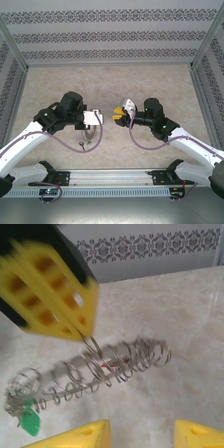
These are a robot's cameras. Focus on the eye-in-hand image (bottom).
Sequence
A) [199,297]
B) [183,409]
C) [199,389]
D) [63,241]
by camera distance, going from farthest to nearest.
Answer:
[199,297] > [199,389] > [183,409] > [63,241]

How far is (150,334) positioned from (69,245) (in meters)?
0.382

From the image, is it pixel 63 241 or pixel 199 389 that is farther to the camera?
pixel 199 389

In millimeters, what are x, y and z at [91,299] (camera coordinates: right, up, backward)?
(-12, 21, -138)

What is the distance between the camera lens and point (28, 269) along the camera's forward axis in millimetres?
127

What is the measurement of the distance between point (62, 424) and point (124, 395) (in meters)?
0.103

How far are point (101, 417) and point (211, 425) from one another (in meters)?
0.165

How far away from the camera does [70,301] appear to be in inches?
5.68

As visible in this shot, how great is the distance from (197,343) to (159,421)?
0.201m

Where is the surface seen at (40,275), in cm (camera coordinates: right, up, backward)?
(-3.7, 3.2, -12.9)

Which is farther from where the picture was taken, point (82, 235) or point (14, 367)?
point (82, 235)

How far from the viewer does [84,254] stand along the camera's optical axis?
686 mm

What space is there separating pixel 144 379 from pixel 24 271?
31.0 centimetres

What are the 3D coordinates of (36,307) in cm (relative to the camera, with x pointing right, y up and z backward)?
(-4.2, 1.6, -13.7)

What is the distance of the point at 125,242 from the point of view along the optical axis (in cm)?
69.2

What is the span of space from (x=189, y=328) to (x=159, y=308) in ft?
0.330

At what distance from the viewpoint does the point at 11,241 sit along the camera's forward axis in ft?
0.398

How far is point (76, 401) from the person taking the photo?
1.233ft

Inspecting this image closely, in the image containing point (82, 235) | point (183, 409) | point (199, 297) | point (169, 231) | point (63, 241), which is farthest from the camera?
point (169, 231)

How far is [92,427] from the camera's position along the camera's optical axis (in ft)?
0.272

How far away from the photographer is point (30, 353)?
47.1cm

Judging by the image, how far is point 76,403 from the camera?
0.373 metres

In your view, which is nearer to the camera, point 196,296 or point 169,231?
point 196,296
